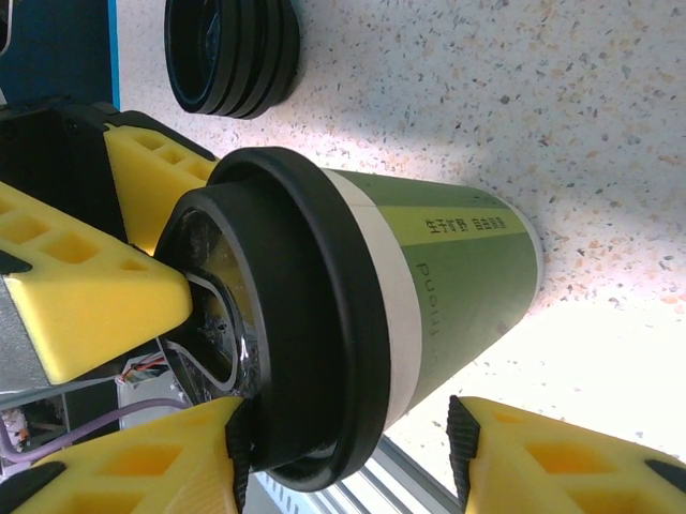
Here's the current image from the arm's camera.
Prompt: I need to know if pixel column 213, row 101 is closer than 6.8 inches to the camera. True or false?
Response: False

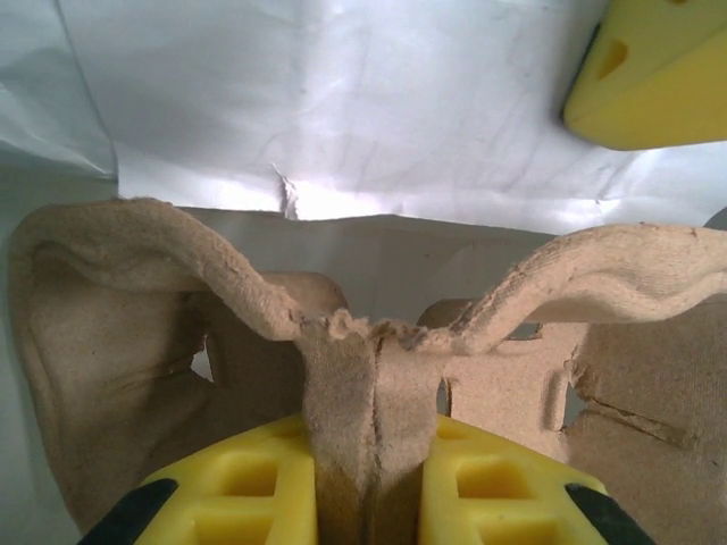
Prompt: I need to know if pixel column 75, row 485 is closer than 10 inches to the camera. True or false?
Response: True

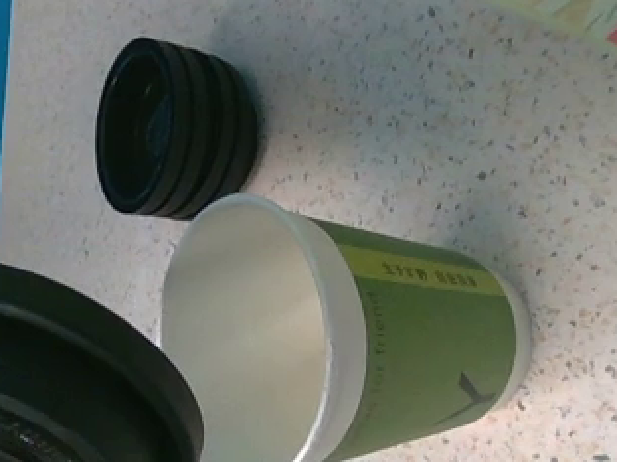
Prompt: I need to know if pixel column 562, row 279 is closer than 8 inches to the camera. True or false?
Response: False

